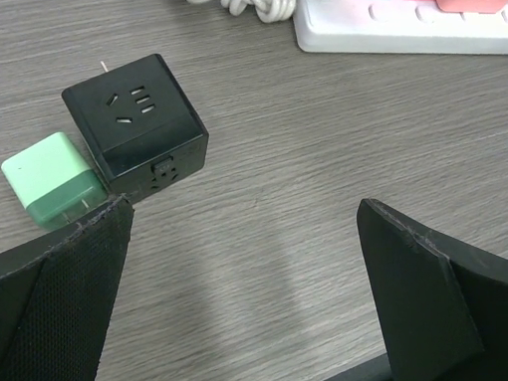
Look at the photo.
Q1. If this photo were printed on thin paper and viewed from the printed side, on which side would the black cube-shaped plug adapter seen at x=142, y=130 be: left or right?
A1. left

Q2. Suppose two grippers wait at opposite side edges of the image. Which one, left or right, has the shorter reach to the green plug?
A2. left

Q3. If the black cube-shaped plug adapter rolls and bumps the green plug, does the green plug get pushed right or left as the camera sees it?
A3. left

